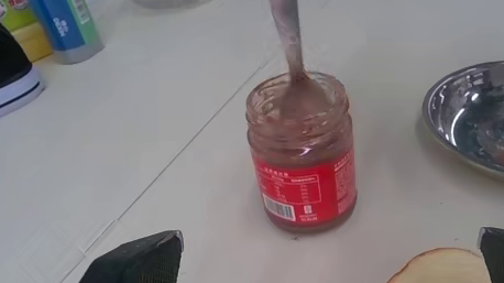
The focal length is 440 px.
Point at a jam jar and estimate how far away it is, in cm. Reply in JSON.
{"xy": [299, 133], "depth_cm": 21.0}
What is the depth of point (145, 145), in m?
0.353
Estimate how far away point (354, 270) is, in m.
0.233
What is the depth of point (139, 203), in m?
0.300
